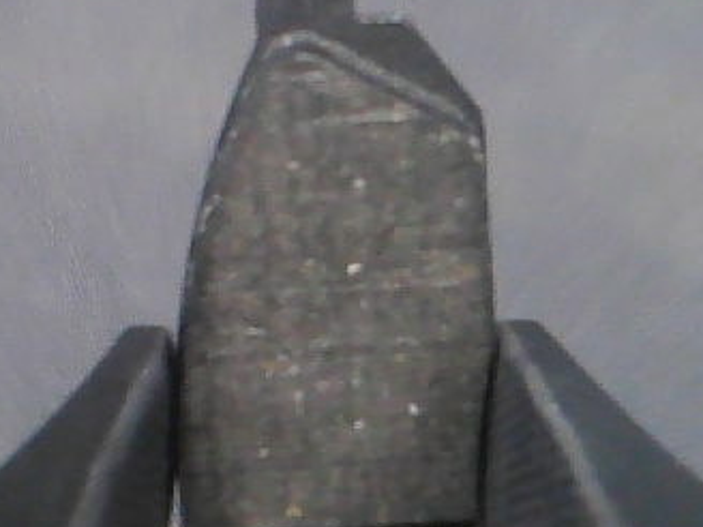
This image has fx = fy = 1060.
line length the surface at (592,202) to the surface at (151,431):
26.1 centimeters
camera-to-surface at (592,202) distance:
34.6 centimeters
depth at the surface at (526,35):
36.7 centimeters
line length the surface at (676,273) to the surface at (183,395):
25.5 centimeters
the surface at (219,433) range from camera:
12.6 centimeters
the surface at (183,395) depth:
11.6 centimeters
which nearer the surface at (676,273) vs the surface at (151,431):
the surface at (151,431)
